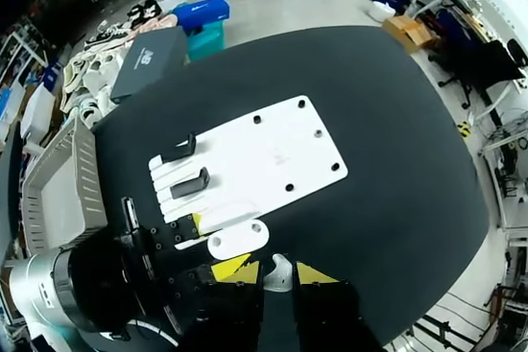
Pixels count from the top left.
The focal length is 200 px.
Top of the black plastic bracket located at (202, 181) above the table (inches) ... 1.5
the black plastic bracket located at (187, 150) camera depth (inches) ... 11.1
